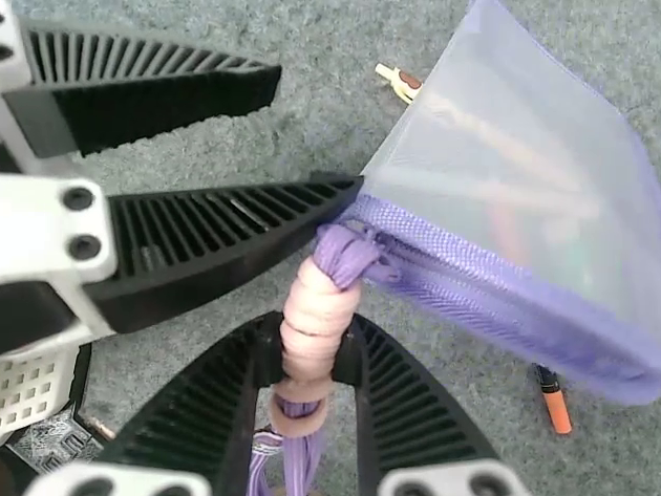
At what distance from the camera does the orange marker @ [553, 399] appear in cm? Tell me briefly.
Its depth is about 27.2 centimeters.

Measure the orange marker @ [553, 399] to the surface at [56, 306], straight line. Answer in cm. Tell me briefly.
Looks like 26.6 centimeters.

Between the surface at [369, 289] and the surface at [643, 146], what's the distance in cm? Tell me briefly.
About 19.1 centimeters apart.

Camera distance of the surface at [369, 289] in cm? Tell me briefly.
It's about 28.4 centimeters away.

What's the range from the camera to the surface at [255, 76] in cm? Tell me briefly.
The depth is 13.0 centimeters.

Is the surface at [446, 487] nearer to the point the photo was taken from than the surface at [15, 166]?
yes

